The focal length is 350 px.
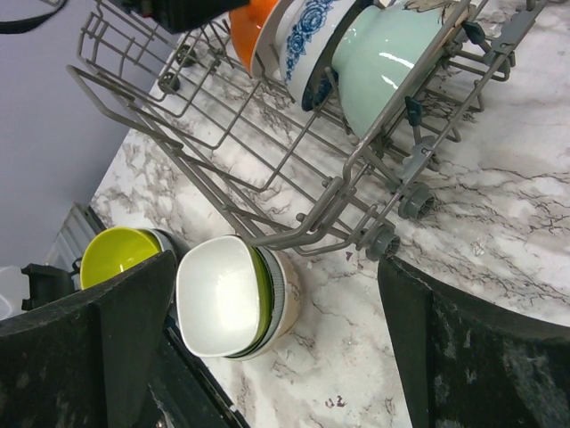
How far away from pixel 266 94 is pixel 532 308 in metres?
0.38

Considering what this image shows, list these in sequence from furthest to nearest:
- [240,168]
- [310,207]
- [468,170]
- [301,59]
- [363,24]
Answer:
[240,168]
[310,207]
[468,170]
[301,59]
[363,24]

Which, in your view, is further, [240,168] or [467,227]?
[240,168]

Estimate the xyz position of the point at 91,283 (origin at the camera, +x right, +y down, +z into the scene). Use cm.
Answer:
(-23.3, 8.0, 41.1)

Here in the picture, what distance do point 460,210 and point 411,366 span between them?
23.1 centimetres

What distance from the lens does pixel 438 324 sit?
8.8cm

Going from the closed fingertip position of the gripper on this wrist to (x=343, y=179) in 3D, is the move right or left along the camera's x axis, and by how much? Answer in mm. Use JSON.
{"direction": "right", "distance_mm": 38}

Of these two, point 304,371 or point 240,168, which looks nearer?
point 304,371

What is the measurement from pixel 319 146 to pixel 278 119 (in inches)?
3.19

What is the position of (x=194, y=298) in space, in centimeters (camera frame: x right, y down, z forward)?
(-9.3, 8.1, 34.7)

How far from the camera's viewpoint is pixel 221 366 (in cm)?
40.6

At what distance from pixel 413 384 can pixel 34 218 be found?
77.0 centimetres

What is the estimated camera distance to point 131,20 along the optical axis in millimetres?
607

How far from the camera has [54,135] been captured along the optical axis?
24.40 inches

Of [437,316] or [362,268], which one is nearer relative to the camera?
[437,316]

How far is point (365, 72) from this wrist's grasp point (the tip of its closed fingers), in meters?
0.16

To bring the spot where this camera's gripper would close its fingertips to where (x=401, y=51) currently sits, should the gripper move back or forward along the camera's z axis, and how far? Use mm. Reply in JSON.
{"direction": "forward", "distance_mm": 74}

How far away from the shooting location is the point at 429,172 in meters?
0.33

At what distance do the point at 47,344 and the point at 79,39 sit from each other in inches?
24.77

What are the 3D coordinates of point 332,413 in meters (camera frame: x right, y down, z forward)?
(0.042, 0.183, 0.322)

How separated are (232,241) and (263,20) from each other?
203 millimetres

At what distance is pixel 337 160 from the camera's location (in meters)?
0.39

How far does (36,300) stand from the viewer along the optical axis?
1.337 ft

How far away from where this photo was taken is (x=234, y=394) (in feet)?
1.26

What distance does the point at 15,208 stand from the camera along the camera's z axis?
0.64m

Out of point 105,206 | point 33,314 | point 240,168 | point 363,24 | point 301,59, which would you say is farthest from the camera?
point 105,206

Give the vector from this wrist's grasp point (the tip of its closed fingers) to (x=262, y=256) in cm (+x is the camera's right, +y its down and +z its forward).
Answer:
(-1.6, 1.5, 15.6)
